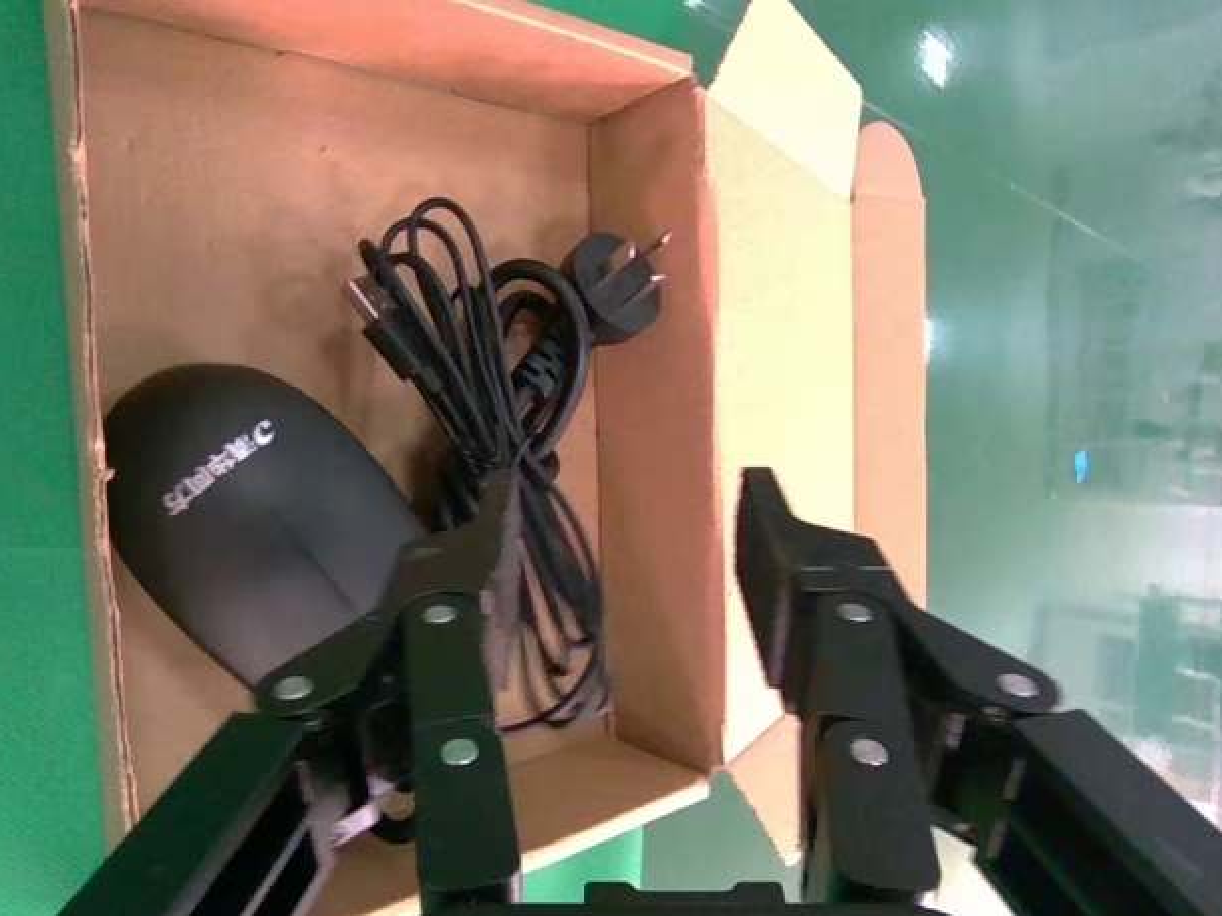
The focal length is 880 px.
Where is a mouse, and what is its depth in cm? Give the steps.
Pixel: (264, 522)
Edges: (147, 590), (337, 421)
Span in pixels = sqrt((337 - 147)**2 + (590 - 421)**2) = 254 px
Actual span ~ 5.9 cm
Distance from the camera = focal length * actual span / span in pixels = 880 * 5.9 / 254 = 20.4 cm
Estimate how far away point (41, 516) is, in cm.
19.7
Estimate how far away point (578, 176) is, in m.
0.291
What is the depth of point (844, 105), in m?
0.369
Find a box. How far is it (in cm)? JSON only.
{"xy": [270, 119], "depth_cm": 22.6}
